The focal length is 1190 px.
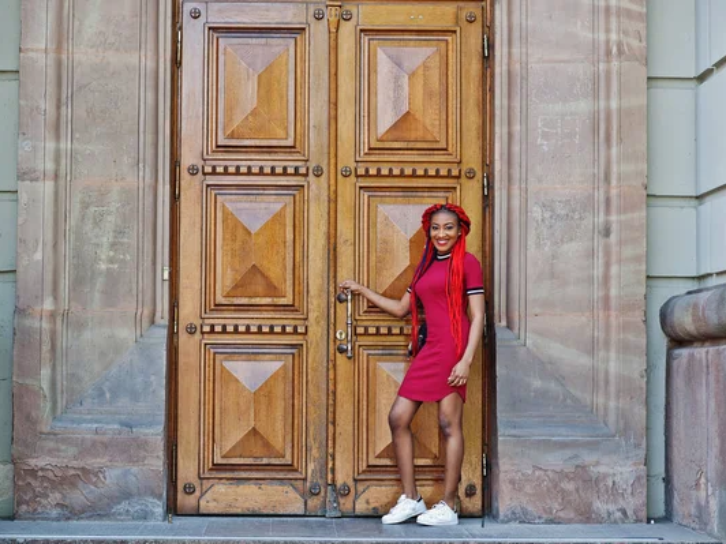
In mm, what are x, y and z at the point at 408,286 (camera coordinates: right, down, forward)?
(294, 96, 7632)

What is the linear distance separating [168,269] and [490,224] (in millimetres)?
2094

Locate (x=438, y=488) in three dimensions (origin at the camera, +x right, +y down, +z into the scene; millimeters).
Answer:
(487, 1396, 7645)

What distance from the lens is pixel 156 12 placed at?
7586mm

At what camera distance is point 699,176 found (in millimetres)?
7594

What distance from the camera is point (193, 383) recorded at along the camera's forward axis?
7604 mm

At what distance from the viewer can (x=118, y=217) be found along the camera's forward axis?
294 inches

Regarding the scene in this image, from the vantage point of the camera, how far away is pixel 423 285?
7.39 meters

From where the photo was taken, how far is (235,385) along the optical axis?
763 centimetres

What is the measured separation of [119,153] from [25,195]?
0.64 m

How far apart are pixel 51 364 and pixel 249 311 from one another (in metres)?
1.28

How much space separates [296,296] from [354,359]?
551 mm

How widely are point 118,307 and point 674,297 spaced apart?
11.5 ft

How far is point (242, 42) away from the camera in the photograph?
7790 millimetres

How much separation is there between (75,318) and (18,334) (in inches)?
14.2

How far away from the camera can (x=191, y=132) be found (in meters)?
7.72

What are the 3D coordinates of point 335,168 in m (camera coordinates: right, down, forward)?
(-0.18, -0.68, 7.73)

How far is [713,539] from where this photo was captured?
675cm
